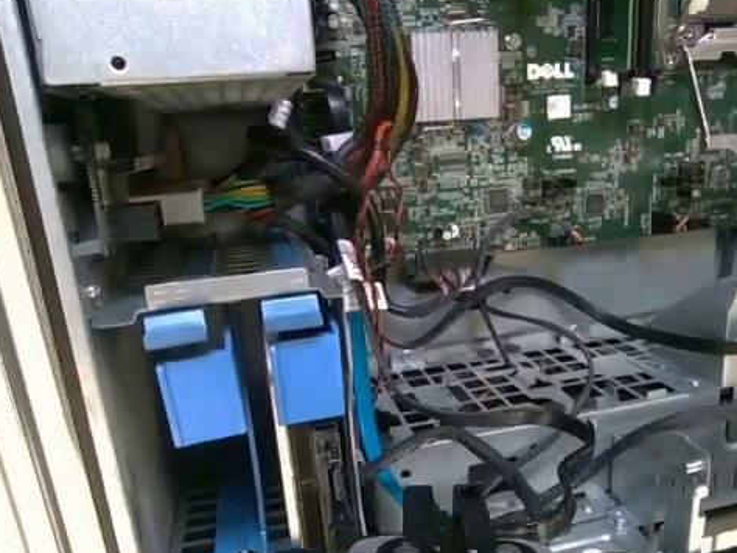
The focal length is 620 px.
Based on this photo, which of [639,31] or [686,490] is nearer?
[686,490]

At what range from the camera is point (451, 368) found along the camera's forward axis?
1.112ft

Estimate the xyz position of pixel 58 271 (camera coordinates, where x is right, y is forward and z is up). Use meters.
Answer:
(-0.074, 0.148, 0.001)

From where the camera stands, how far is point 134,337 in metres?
0.19

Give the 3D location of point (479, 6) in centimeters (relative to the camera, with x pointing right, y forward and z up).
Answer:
(5.4, 30.4, 13.0)

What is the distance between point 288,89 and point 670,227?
0.25m

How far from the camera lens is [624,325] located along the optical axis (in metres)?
0.34

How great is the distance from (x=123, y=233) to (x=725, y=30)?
1.060 ft

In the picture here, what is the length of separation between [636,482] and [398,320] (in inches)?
5.64

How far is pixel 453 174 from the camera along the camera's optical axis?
318 mm

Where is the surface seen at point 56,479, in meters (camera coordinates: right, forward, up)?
(-0.165, 0.322, -0.107)

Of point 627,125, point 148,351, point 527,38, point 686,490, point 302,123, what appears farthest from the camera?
point 627,125

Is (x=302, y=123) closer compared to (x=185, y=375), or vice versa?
(x=185, y=375)

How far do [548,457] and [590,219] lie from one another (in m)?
0.14

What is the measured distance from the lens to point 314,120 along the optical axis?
289 mm

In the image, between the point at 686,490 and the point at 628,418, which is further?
the point at 628,418

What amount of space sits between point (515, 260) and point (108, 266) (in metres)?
0.23

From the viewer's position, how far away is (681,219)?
1.129ft

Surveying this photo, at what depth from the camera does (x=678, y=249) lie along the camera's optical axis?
0.37 m

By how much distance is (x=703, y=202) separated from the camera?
0.36 metres

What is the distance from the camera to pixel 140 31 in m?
0.14

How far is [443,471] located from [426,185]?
14.2cm

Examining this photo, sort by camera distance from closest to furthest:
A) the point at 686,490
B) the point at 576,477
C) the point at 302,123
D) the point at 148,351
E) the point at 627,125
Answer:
the point at 148,351
the point at 686,490
the point at 576,477
the point at 302,123
the point at 627,125
